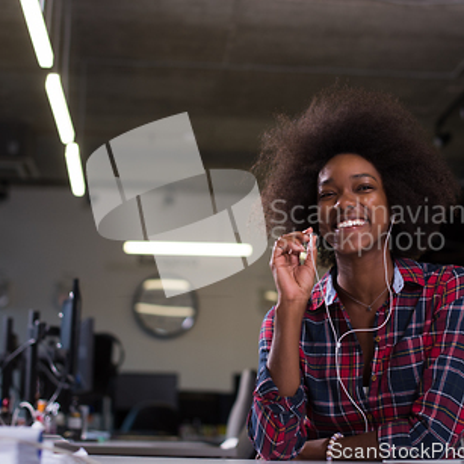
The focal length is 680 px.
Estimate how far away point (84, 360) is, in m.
3.604
